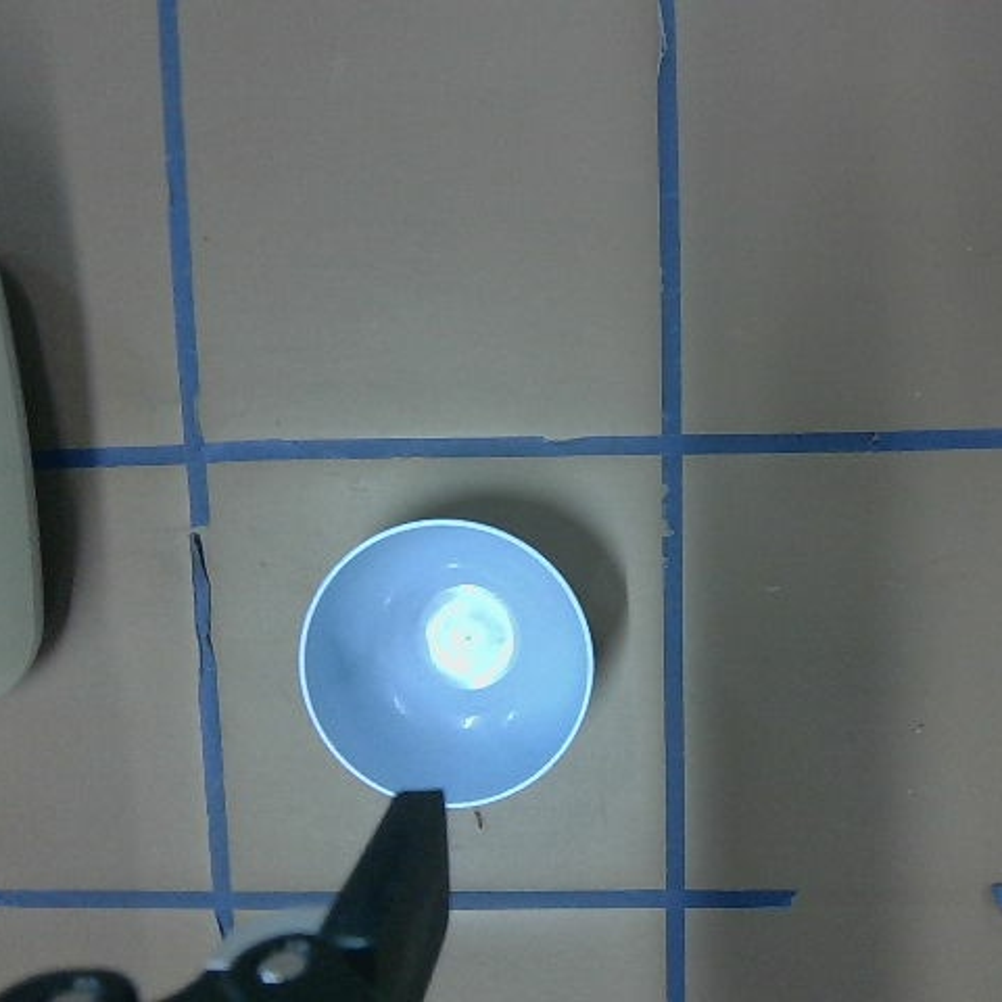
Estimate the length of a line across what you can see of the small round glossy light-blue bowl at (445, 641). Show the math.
Actual size ≈ 13.7 cm
Opposite edges: (301, 632), (590, 690)
Size in pixels = √((590 − 301)² + (690 − 632)²) = 295 px
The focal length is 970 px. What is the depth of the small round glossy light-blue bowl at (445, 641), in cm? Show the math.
Depth = focal length × actual size ÷ size in pixels = 970 × 13.7 ÷ 295 = 45.0 cm
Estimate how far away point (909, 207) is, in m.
0.467
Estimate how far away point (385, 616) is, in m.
0.480
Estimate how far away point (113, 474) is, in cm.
49.2
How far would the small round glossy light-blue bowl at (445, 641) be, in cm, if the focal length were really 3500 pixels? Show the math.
Depth = focal length × actual size ÷ size in pixels = 3500 × 13.7 ÷ 295 = 162.5 cm
